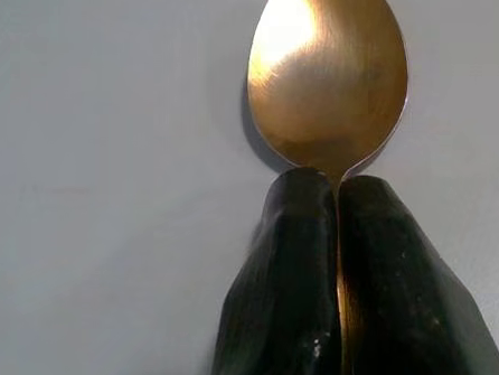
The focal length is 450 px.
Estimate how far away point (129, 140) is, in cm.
12.9
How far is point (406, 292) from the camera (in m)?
0.061
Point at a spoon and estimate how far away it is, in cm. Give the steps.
Location: (327, 75)
Endpoints: (261, 17), (397, 119)
Span in pixels = sqrt((397 - 261)**2 + (119 - 17)**2) = 170 px
Real span ~ 4.3 cm
Depth = focal length * real span / span in pixels = 450 * 4.3 / 170 = 11.4 cm
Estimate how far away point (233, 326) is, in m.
0.062
